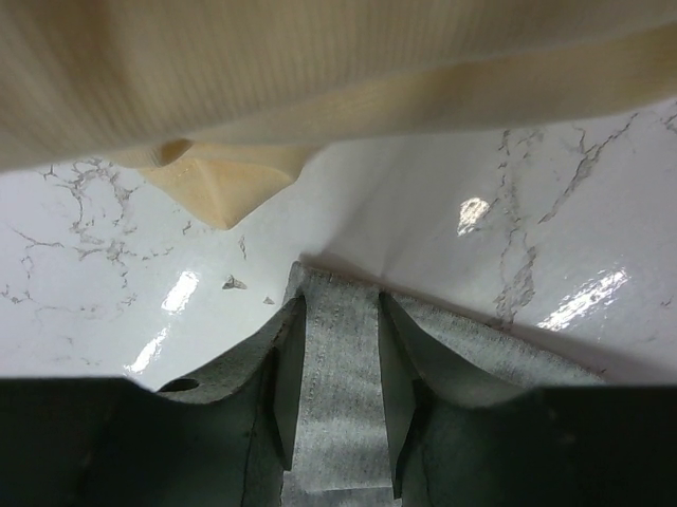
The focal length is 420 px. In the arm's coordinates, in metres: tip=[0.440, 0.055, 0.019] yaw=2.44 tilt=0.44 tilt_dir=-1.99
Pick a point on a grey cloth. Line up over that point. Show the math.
Grey cloth: pixel (340, 469)
Going straight down, the gripper lands at: (341, 302)
Error right in the image ≈ -0.001 m
Error up in the image ≈ -0.093 m
Image right, in the arm's axes = (cos(yaw), sin(yaw)) = (cos(2.44), sin(2.44)) = (-0.764, 0.645)
Image up, in the arm's axes = (-sin(yaw), cos(yaw)) = (-0.645, -0.764)
Move = error right * image right + error up * image up = -0.001 * (-0.764, 0.645) + (-0.093) * (-0.645, -0.764) = (0.061, 0.070) m
New position = tip + move = (0.440, 0.055) + (0.061, 0.070) = (0.501, 0.125) m
Length of the move = sqrt(0.061^2 + 0.070^2) = 0.093 m
Lined up to begin with (within 0.02 m)? 0.093 >= 0.02, so no
